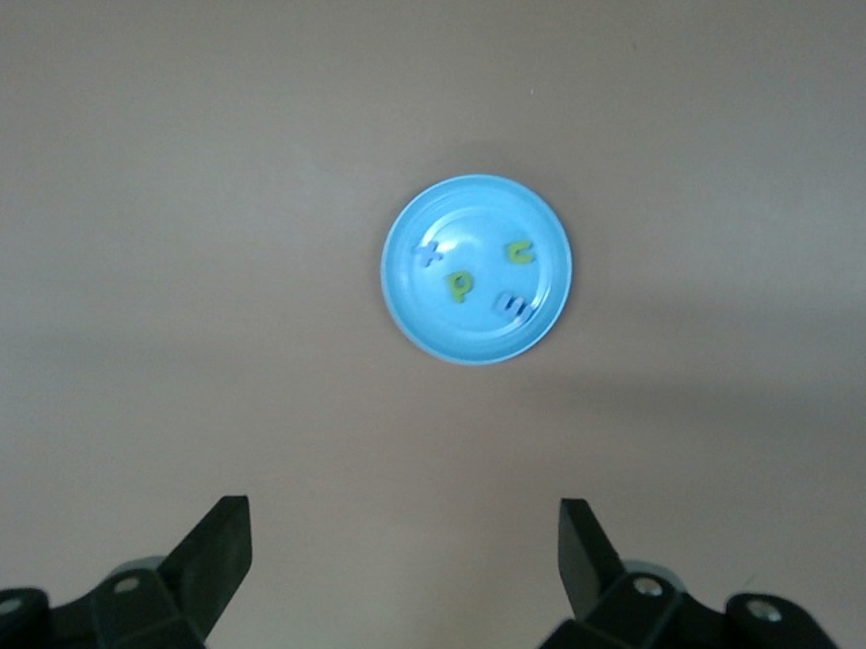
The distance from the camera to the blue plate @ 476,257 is 571 mm.
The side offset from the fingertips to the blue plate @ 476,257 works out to 53 mm right.
